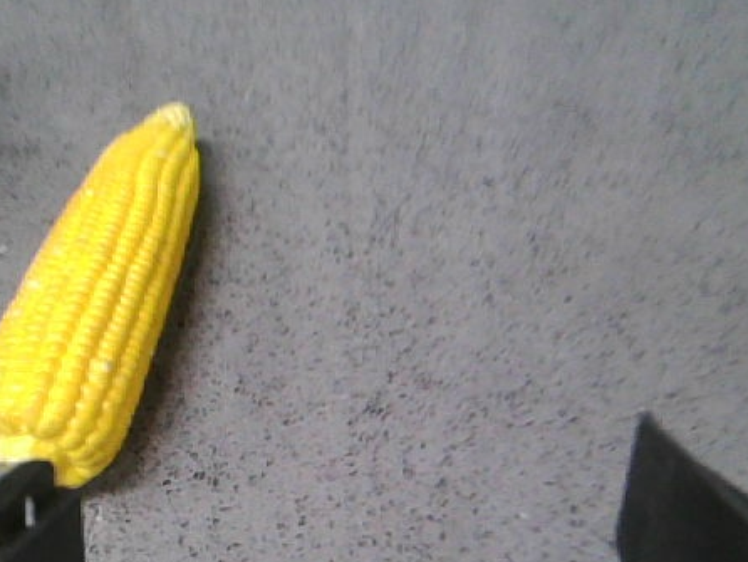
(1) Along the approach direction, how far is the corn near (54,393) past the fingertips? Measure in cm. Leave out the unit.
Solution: 12.2
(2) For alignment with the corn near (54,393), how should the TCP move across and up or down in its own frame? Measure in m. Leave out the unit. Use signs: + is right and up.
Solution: [-0.086, -0.046]
